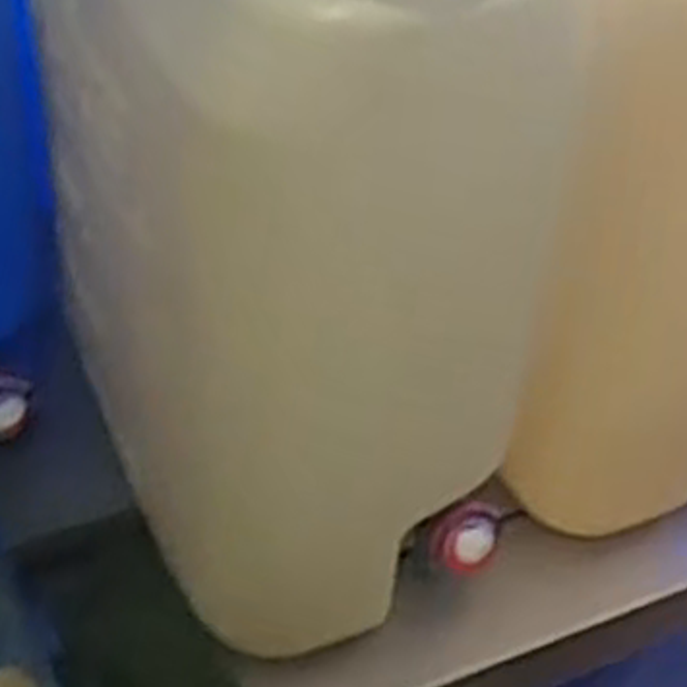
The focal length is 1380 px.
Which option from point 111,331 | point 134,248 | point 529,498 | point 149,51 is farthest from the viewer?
point 529,498

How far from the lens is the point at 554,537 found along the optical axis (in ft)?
2.564

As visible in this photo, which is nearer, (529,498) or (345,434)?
(345,434)

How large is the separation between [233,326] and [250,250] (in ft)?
0.175

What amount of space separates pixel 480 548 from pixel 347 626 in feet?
0.264

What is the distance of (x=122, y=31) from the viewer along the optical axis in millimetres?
520

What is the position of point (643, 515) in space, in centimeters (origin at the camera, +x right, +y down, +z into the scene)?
(16.9, 9.7, 78.6)

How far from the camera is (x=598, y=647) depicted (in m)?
0.768

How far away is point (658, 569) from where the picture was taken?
31.42 inches

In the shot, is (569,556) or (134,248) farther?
(569,556)

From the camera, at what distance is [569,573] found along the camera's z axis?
788 mm

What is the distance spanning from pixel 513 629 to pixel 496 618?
0.042 feet

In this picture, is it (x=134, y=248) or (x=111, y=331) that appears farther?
(x=111, y=331)

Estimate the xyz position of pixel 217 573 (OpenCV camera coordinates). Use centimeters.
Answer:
(-6.2, 11.4, 68.4)

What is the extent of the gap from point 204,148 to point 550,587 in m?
0.396

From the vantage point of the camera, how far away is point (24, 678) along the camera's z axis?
637mm

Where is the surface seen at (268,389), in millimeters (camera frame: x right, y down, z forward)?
(-33, 20, 606)

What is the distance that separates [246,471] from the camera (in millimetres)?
646

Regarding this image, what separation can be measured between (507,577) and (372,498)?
0.458 feet

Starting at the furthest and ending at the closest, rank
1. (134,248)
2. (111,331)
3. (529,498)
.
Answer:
1. (529,498)
2. (111,331)
3. (134,248)

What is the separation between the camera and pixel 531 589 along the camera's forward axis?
0.783 meters

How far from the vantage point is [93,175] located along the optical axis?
1.893ft

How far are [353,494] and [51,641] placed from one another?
0.515 ft
